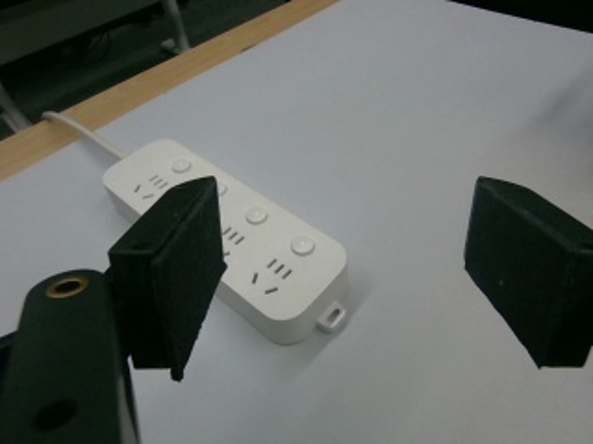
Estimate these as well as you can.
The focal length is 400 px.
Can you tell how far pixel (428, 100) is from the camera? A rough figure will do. About 41 cm
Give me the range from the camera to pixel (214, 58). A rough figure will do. About 54 cm
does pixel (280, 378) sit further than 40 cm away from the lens Nope
